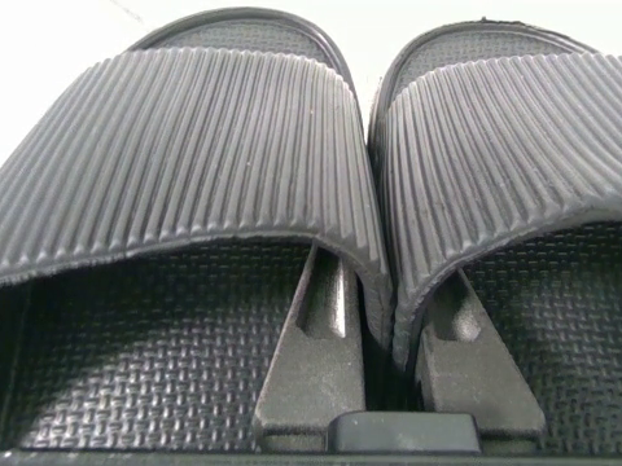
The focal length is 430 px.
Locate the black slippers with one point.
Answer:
(231, 155)

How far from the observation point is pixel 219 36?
13.3cm

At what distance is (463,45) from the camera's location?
127 millimetres

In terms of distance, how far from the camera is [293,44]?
131mm

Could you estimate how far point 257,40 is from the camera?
0.433 feet
